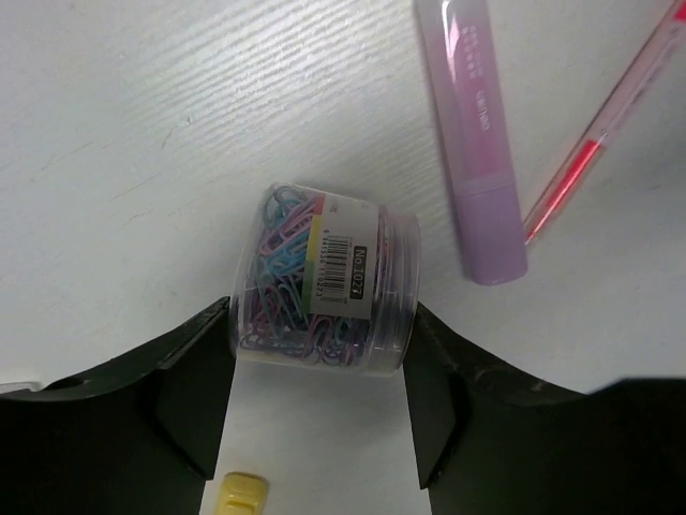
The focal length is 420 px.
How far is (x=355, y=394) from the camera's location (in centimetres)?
20.5

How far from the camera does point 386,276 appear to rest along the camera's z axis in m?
0.13

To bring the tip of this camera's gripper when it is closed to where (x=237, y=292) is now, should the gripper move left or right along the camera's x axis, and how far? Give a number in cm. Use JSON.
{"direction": "left", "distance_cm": 2.4}

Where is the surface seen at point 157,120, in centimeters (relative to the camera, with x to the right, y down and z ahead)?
(-6.9, -5.5, 16.2)

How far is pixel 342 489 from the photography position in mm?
223

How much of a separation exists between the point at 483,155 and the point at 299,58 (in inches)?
3.07

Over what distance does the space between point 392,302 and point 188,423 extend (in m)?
0.06

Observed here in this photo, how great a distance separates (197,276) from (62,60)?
95 millimetres

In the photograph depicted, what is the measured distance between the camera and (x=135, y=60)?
15.5cm

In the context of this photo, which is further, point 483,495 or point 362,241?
point 362,241

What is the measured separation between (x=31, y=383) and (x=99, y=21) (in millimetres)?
161

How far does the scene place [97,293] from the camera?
0.602ft

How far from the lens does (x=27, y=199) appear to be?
170 mm

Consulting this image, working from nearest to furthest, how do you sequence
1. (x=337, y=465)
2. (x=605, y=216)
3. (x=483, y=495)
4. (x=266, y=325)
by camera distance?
(x=483, y=495)
(x=266, y=325)
(x=605, y=216)
(x=337, y=465)

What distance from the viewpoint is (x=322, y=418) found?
0.684ft

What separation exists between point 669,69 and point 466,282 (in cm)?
11.4

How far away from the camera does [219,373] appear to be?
0.12 m

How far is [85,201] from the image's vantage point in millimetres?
171

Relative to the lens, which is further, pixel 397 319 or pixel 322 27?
pixel 322 27

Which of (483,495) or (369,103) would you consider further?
(369,103)

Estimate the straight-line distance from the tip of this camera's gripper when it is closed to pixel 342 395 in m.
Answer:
0.07

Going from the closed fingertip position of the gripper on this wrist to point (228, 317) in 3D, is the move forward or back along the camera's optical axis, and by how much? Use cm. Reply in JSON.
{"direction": "back", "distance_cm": 1.9}

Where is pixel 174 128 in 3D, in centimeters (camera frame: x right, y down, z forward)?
(-6.3, -5.2, 16.3)

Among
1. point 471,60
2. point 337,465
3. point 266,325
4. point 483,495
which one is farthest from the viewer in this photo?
point 337,465

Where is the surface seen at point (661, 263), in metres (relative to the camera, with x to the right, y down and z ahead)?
(0.149, 0.001, 0.189)

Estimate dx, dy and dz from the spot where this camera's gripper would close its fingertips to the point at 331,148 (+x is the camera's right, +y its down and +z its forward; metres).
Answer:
(0.004, -0.062, 0.019)

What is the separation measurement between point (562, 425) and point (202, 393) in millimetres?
83
